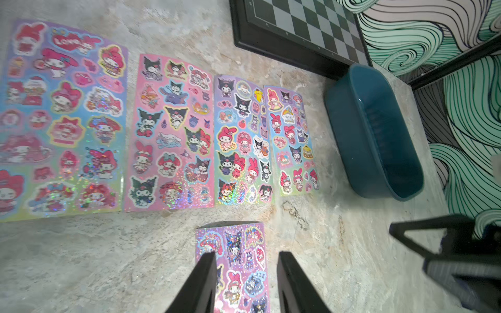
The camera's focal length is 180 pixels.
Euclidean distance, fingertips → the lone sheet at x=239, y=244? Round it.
5 in
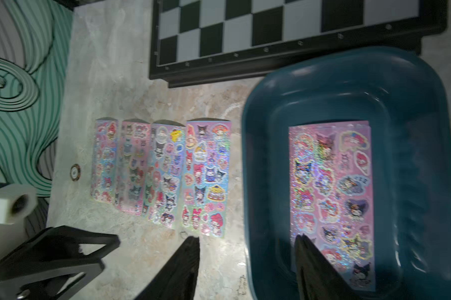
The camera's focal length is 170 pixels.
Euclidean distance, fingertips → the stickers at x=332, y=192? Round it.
6 in
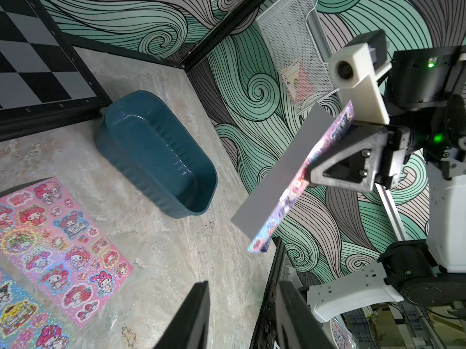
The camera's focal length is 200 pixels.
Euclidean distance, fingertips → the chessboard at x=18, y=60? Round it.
15 in
